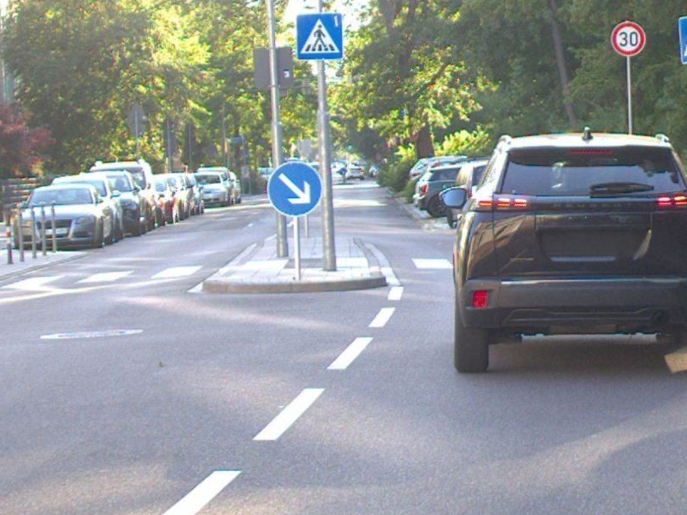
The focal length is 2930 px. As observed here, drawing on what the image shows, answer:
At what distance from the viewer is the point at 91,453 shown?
47.3 ft

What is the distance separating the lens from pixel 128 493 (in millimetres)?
12638

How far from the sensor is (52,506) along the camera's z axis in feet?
40.5

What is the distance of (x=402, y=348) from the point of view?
822 inches

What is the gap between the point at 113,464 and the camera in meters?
13.9

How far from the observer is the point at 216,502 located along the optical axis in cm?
1238

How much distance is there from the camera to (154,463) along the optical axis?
1391 cm

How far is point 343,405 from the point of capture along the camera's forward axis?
55.1 ft

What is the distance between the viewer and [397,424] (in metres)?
15.7
